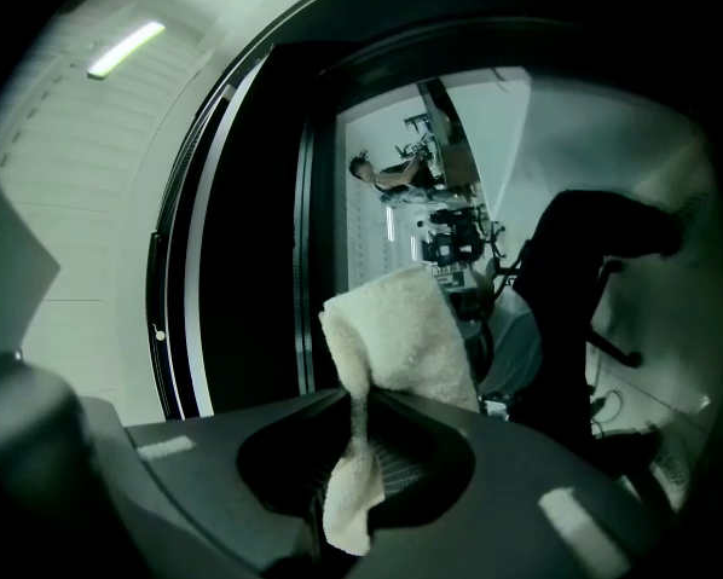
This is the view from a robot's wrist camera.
For the surface at [325, 397] versus the surface at [327, 259], the deeper object is the surface at [327, 259].
Ranking the surface at [435, 291] and the surface at [408, 416] by depth, the farther comes out as the surface at [435, 291].
A string stretched from the surface at [327, 259] to the cloth near [397, 340] would measure 15.2cm.
